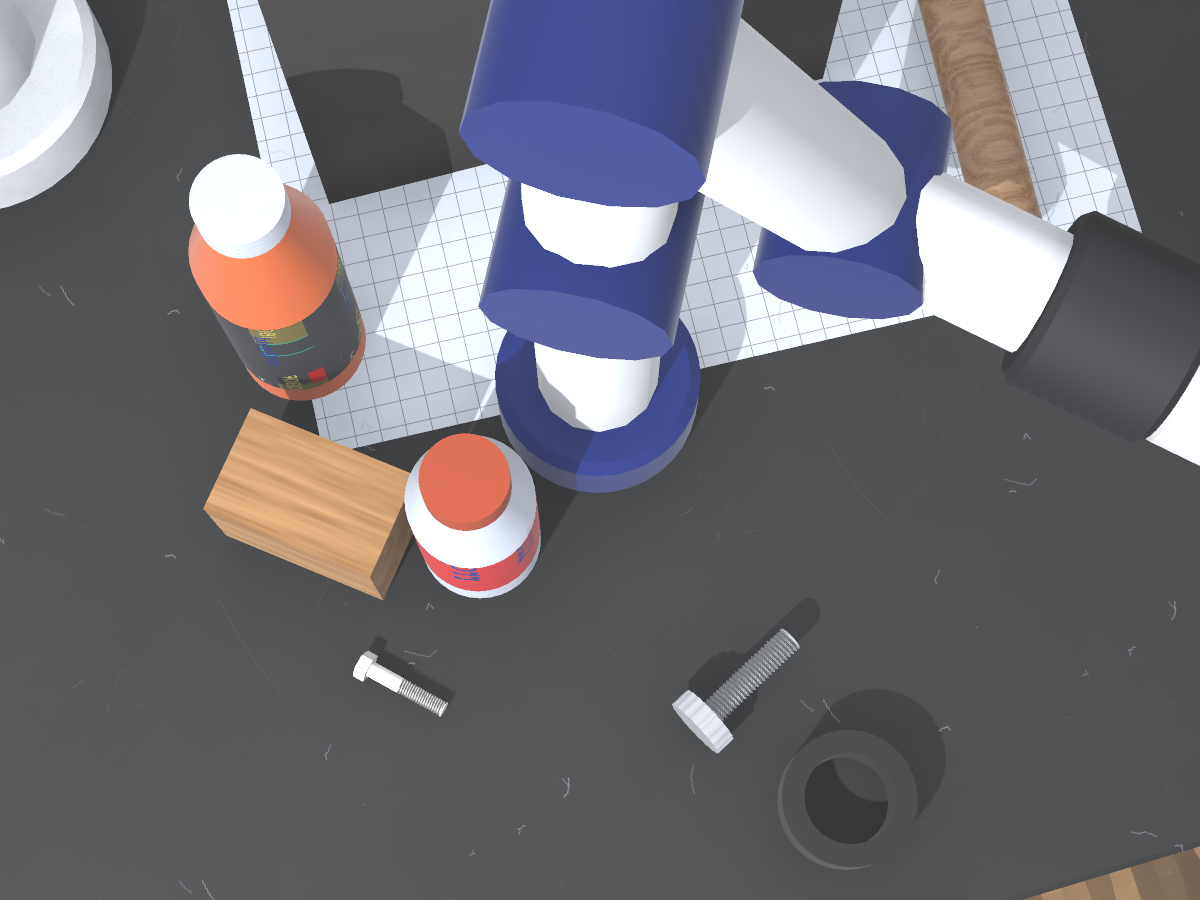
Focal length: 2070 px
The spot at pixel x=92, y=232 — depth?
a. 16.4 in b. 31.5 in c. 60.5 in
b
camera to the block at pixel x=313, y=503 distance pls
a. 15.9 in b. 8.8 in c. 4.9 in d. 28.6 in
d
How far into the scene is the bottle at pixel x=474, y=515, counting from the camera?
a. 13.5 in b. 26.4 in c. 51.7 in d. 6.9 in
b
